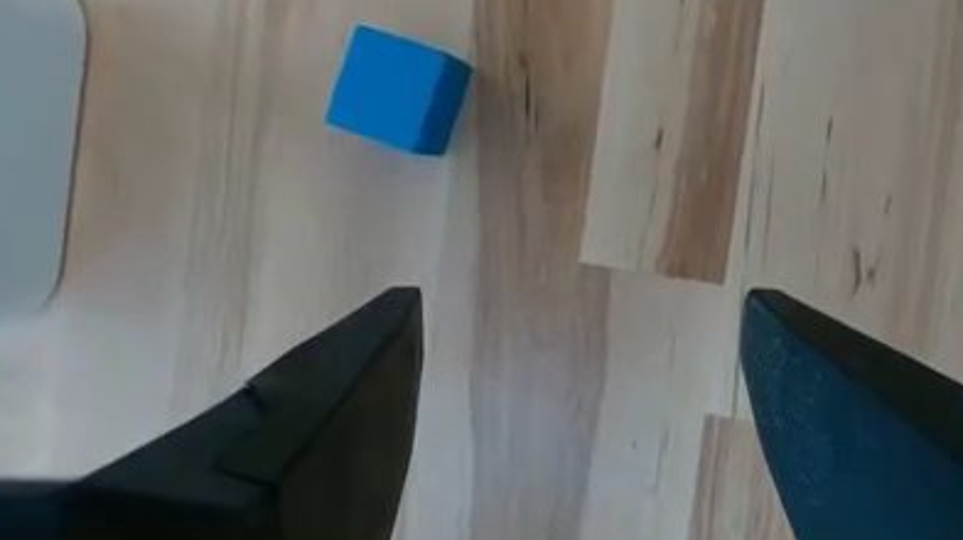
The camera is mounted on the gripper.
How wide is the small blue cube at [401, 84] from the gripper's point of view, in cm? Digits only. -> 3.7
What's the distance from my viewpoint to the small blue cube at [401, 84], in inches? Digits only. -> 8.9
